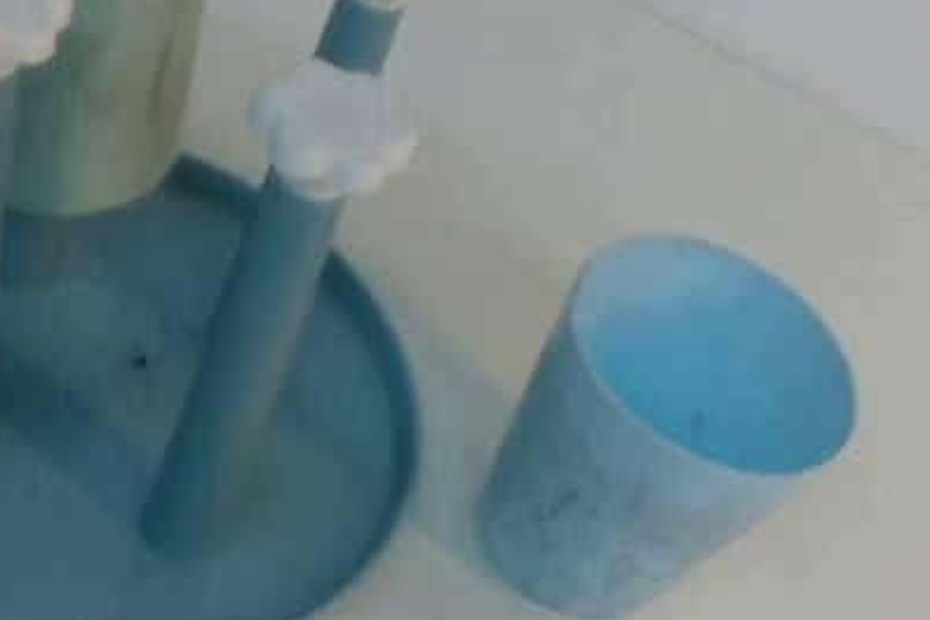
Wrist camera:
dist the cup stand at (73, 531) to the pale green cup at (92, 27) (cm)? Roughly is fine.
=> About 13 cm.
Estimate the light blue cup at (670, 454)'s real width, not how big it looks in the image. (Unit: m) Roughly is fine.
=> About 0.07 m.
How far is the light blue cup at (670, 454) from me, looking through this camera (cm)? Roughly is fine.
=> About 33 cm.
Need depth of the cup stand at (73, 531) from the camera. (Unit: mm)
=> About 372 mm.
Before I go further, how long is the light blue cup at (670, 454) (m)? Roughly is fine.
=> About 0.11 m.
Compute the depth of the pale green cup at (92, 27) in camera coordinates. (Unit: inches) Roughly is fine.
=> About 13 in.
